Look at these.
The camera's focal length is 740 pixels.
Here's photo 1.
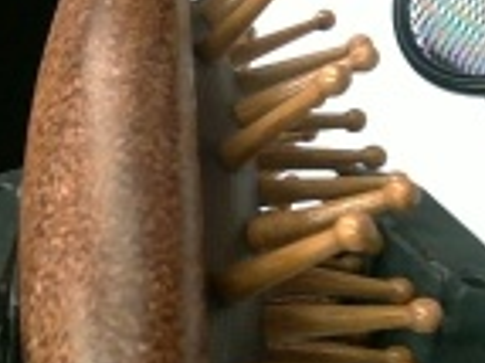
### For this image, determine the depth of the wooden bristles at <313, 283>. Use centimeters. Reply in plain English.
The wooden bristles at <313, 283> has a depth from the camera of 8.9 cm.

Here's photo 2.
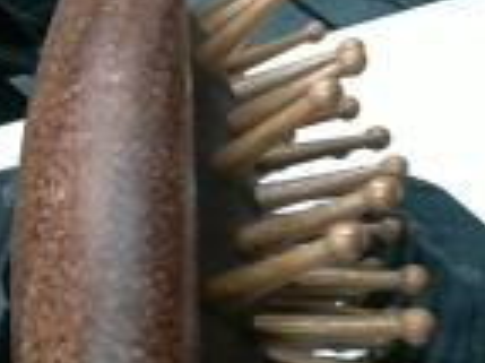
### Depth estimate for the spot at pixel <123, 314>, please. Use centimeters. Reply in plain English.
The camera is separated from the spot at pixel <123, 314> by 6.1 cm.

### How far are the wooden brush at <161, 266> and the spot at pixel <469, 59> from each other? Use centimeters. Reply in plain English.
The vector from the wooden brush at <161, 266> to the spot at pixel <469, 59> has a length of 30.2 cm.

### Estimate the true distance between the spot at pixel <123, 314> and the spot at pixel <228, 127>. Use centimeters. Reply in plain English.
A straight line from the spot at pixel <123, 314> to the spot at pixel <228, 127> would be 3.5 cm long.

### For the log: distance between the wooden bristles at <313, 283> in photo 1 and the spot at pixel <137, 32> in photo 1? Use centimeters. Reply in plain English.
The straight-line distance between the wooden bristles at <313, 283> in photo 1 and the spot at pixel <137, 32> in photo 1 is 3.8 cm.

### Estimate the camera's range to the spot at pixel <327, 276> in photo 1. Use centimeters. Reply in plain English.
The range from the camera to the spot at pixel <327, 276> in photo 1 is 8.9 cm.

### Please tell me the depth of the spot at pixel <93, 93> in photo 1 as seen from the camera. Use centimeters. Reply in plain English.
Looking through the camera, the spot at pixel <93, 93> in photo 1 is about 6.6 cm away.

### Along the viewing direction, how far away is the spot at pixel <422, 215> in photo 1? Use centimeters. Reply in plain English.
The distance from the camera to the spot at pixel <422, 215> in photo 1 is 9.6 cm.

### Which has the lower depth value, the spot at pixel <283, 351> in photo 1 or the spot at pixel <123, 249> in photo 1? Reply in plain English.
When the spot at pixel <283, 351> in photo 1 and the spot at pixel <123, 249> in photo 1 are compared by distance to the camera, the closer is the spot at pixel <123, 249> in photo 1.

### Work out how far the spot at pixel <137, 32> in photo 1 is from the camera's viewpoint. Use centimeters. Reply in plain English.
Seen from the camera, the spot at pixel <137, 32> in photo 1 lies at a depth of 6.8 cm.

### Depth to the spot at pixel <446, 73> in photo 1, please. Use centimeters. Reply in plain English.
The camera is separated from the spot at pixel <446, 73> in photo 1 by 21.3 cm.

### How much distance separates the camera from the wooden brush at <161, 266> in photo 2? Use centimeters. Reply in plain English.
Looking through the camera, the wooden brush at <161, 266> in photo 2 is about 6.3 cm away.

